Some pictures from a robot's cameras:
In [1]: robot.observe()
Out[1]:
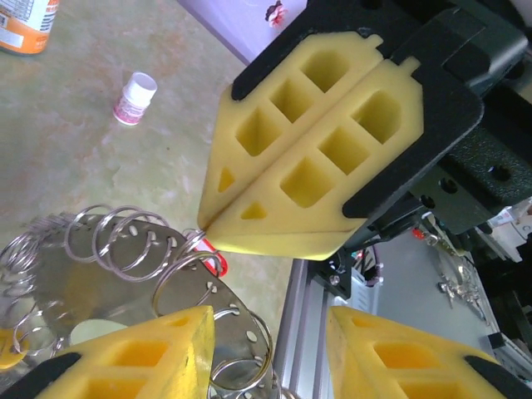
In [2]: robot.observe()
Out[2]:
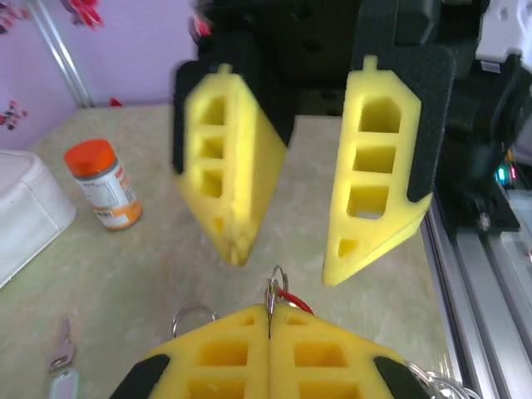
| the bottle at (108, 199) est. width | 5.0 cm |
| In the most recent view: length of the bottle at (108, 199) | 11.6 cm |
